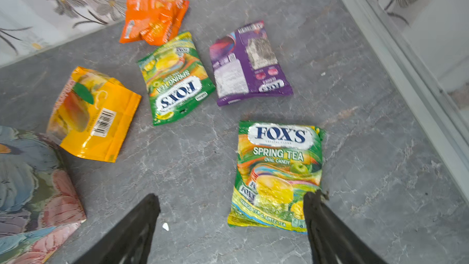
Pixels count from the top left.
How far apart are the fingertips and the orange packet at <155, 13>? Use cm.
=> 43.2 centimeters
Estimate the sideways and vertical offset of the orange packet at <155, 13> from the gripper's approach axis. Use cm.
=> left: 17.1 centimeters, then up: 8.7 centimeters
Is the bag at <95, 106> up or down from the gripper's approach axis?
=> down
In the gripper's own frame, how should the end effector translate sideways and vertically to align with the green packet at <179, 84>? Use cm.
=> left: 9.6 centimeters, then down: 2.8 centimeters
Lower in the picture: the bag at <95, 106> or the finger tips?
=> the finger tips
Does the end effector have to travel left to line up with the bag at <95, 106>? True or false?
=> true
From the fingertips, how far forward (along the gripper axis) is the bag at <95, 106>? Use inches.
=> 8.8 inches
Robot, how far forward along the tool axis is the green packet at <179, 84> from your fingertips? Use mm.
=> 258 millimeters
